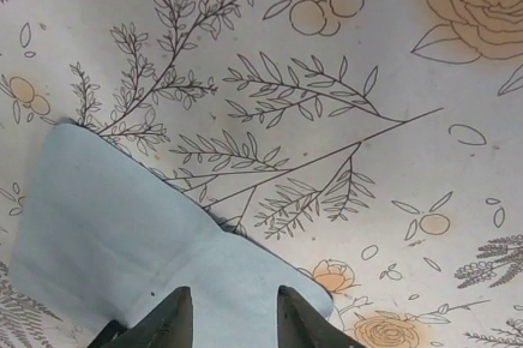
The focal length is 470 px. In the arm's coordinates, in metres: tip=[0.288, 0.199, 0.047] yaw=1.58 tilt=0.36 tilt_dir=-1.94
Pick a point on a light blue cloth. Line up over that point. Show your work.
Light blue cloth: at (108, 238)
Going straight down, the gripper lands at: (267, 225)
Gap right in the image ~ -0.073 m
Gap up in the image ~ -0.026 m
Image right, in the arm's axes = (cos(yaw), sin(yaw)) = (cos(1.58), sin(1.58)) = (-0.009, 1.000)
Image up, in the arm's axes = (-sin(yaw), cos(yaw)) = (-1.000, -0.009)
Move = gap right * image right + gap up * image up = -0.073 * (-0.009, 1.000) + (-0.026) * (-1.000, -0.009) = (0.027, -0.073) m
Target = tip + move = (0.288, 0.199) + (0.027, -0.073) = (0.315, 0.126) m
Length of the move = sqrt(0.027**2 + (-0.073)**2) = 0.078 m
Already lined up (within 0.02 m)? 0.078 >= 0.02, so no
